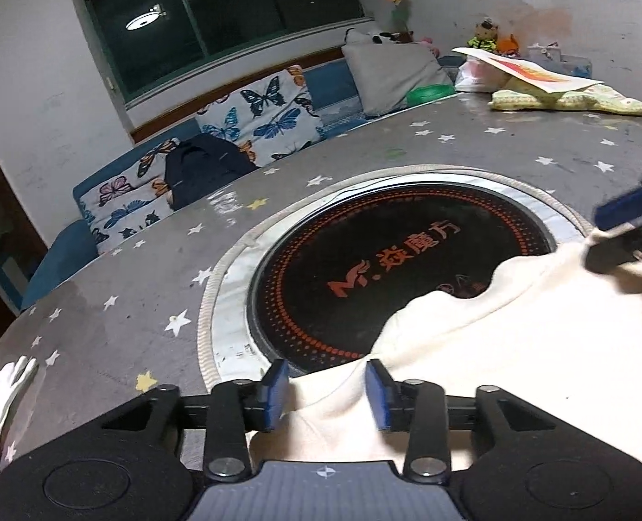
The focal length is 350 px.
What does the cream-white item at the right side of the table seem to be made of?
It seems to be made of soft fabric.

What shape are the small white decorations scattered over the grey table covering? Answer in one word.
Stars

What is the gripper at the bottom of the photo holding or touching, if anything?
The cream-white cloth

What is the direct line distance between the cream-white garment at x=534, y=353 and the table at x=117, y=292 in millimeters?
Roughly 400 mm

